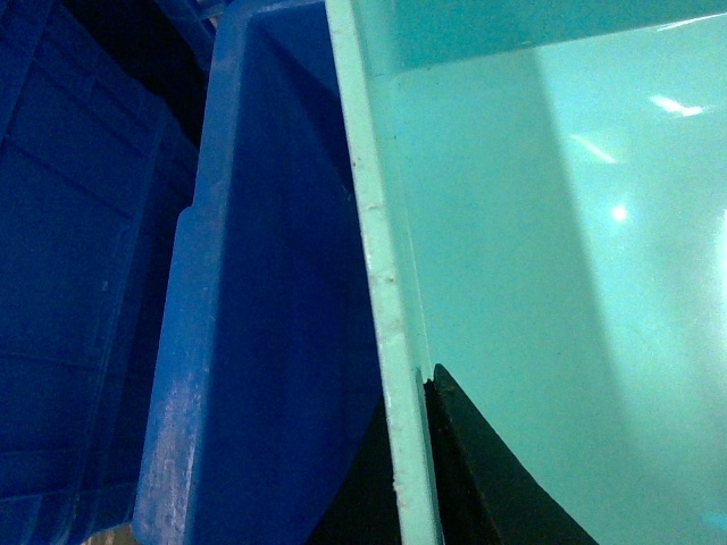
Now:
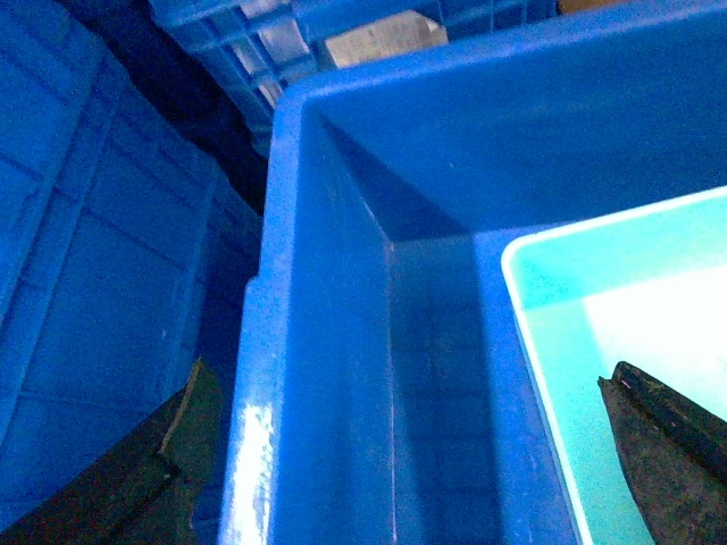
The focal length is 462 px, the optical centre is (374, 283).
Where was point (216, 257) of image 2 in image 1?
[166, 208]
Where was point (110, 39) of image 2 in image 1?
out of view
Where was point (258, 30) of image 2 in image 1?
out of view
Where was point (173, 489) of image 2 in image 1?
on the gripper
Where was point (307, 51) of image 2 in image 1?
out of view
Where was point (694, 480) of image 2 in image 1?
on the gripper
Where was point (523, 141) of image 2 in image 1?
hidden
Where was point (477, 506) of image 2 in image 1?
hidden
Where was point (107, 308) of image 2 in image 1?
[39, 254]
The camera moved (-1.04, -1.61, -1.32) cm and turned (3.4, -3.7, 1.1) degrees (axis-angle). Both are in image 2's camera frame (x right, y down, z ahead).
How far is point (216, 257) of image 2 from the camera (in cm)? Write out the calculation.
Match in image 1: (166, 208)
Lens distortion: small
Corrected for the turn = (166, 208) rotated by (-3.4, 3.7, -1.1) degrees = (201, 241)
Disparity in y = 241 - 257 = -16 px
Pixels from centre = 241 - 283 = -42 px
Depth = (focal length * move down - pixels from centre * move ahead) / disparity = (462 * (-1.61) - (-42) * (-1.32)) / (-16) = (-743.82 - 55.44) / (-16) = -799.26 / (-16) = 50.0 cm
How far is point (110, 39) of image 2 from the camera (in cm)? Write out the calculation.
Match in image 1: out of view, so can't triangulate
Estimated depth: about 38.9 cm
